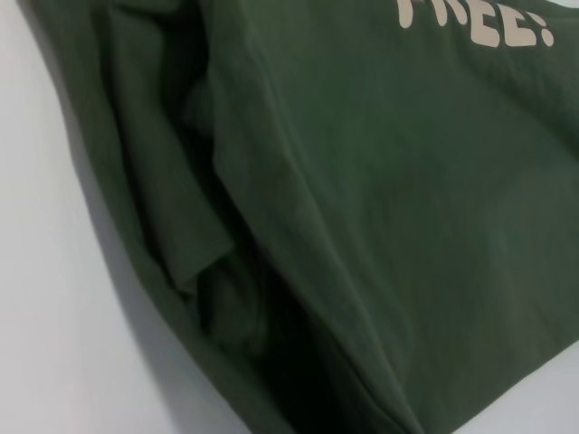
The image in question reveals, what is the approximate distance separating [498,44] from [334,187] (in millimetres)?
192

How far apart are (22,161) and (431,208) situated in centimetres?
20.3

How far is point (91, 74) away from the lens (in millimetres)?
197

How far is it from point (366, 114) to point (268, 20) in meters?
0.07

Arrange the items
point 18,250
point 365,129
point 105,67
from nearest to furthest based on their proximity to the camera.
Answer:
point 18,250 < point 105,67 < point 365,129

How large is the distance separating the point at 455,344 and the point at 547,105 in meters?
0.21

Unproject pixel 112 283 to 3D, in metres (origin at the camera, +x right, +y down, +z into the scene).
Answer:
(-0.057, 0.021, 0.186)

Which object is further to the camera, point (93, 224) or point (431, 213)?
point (431, 213)

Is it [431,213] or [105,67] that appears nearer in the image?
[105,67]

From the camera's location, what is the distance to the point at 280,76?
0.732 feet

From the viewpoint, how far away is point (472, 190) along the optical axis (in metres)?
0.32

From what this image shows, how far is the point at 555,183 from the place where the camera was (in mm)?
390

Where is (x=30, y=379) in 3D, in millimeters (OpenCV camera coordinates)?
(-75, 47, 165)

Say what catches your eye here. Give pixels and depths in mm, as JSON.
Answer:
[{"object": "shirt", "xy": [363, 227], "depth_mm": 261}, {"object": "lettering", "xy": [476, 23], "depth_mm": 346}]

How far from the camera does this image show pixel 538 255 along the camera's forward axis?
14.06 inches

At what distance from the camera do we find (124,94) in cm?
19.9

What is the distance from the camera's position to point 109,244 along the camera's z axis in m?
0.19

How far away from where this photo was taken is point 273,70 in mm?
219
